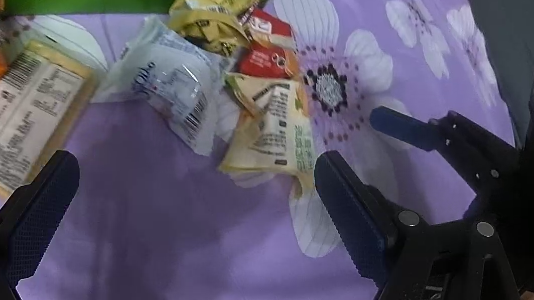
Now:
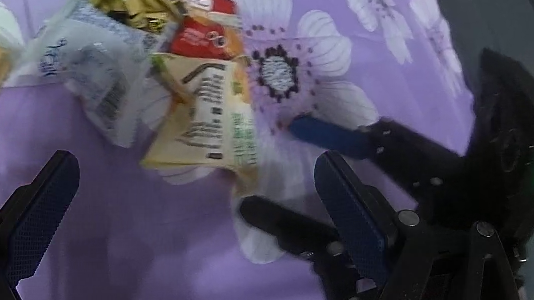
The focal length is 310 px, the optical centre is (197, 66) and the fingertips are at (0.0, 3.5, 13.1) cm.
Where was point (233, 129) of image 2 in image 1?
[295, 139]
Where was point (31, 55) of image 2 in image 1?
[119, 75]
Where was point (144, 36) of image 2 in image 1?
[220, 59]
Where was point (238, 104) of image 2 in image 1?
[299, 117]
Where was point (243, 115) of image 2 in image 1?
[303, 127]
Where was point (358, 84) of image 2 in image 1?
[399, 98]
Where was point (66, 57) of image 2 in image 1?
[156, 78]
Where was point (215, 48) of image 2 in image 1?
[277, 69]
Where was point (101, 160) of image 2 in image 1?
[179, 166]
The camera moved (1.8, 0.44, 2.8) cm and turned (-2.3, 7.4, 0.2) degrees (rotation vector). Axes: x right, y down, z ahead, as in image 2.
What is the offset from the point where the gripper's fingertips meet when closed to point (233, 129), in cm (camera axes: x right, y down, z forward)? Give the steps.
Same point in image 1: (295, 139)
Lens distortion: too large to triangulate
Depth by eye: about 16.7 cm
Right of the camera = (x - centre x) * depth / focal length = (233 - 197) * 16.7 / 310 = 1.9 cm
Down from the camera = (y - centre y) * depth / focal length = (129 - 66) * 16.7 / 310 = 3.4 cm
From the fingertips = (right, down, depth) - fingertips = (1.9, 3.4, 16.7) - (0.0, 3.5, 13.1) = (1.9, -0.1, 3.6) cm
Would the fingertips close on that exact spot? no
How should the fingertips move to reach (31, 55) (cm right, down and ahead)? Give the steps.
Same point in image 1: (119, 75)
Lens distortion: too large to triangulate
Depth by eye: about 14.6 cm
Right of the camera: about -8.7 cm
Down from the camera: about -0.5 cm
From the fingertips = (right, down, depth) - fingertips = (-8.7, -0.5, 14.6) - (0.0, 3.5, 13.1) = (-8.7, -4.0, 1.5) cm
Would the fingertips close on that exact spot? no
